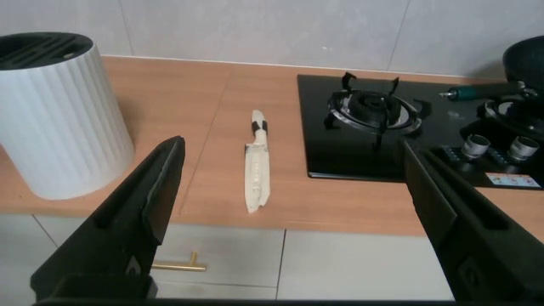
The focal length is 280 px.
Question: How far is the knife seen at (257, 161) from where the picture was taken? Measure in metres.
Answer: 0.46 m.

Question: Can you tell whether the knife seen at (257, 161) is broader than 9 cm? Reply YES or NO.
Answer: NO.

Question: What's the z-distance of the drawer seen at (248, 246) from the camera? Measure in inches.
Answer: 20 in.

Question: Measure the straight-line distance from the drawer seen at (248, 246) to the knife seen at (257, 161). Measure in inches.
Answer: 6 in.

